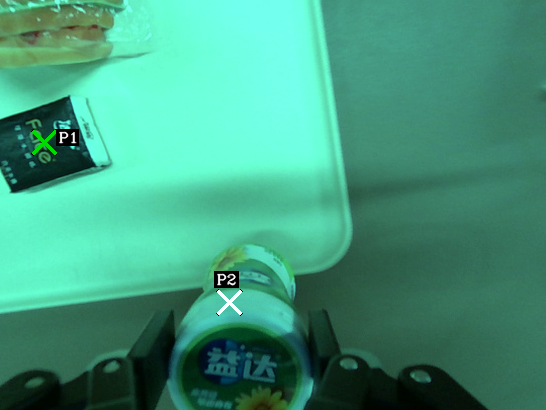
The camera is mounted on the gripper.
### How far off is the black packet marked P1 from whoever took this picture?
28 cm

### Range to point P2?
14 cm

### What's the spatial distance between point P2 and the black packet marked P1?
22 cm

